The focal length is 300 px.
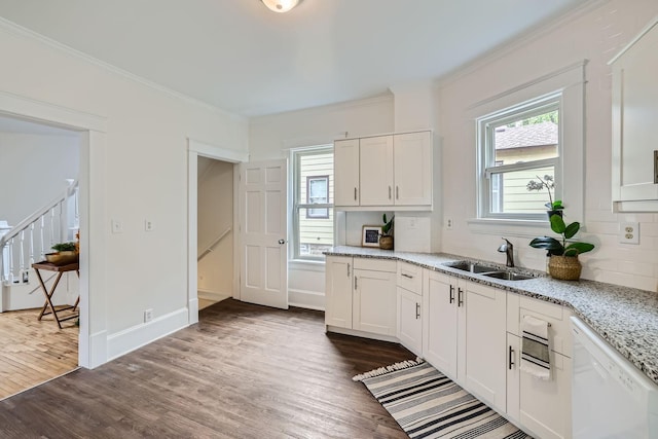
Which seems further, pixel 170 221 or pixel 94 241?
pixel 170 221

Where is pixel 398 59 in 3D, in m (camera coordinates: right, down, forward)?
(0.61, -1.41, 2.68)

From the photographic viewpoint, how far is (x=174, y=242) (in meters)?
3.37

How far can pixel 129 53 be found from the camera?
8.27ft

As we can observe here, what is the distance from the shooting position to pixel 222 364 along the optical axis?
8.70ft

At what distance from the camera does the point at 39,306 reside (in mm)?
4133

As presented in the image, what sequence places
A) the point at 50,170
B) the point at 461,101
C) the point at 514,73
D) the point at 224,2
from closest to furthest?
the point at 224,2 → the point at 514,73 → the point at 461,101 → the point at 50,170

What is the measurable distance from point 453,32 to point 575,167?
1.30 meters

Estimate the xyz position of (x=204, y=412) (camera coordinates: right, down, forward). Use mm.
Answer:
(-831, 1285, 2023)

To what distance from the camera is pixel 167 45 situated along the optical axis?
241cm

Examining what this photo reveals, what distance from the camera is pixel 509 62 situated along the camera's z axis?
253 cm

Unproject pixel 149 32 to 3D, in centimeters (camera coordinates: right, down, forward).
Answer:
(-131, -137, 222)

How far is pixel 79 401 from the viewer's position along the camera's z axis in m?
2.14

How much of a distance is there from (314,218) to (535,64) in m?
2.84

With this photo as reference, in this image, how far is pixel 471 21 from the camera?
215cm

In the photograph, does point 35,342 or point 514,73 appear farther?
point 35,342

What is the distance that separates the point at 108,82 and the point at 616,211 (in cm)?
381

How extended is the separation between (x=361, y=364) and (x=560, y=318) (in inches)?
62.8

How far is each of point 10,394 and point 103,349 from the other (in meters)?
0.58

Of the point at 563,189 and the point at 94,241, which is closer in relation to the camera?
the point at 563,189

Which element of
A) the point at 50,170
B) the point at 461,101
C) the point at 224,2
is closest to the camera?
the point at 224,2

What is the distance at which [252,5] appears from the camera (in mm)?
1939

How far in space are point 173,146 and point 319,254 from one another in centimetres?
221
